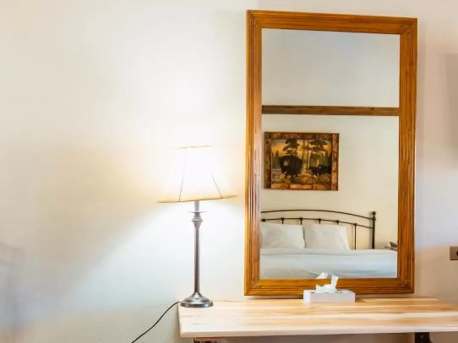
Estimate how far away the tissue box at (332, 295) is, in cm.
226.6
